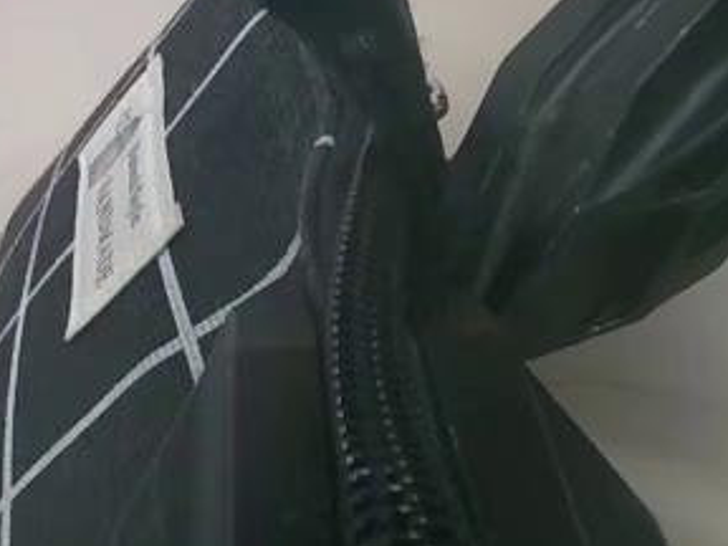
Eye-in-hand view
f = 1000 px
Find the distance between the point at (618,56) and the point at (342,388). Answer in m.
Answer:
0.053 meters
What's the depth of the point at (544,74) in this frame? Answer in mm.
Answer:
107 millimeters
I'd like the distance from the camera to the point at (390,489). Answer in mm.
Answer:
64 millimeters
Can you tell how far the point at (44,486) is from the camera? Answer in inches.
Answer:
5.3 inches
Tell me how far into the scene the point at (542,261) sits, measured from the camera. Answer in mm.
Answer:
99 millimeters
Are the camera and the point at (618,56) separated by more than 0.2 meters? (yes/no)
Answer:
no
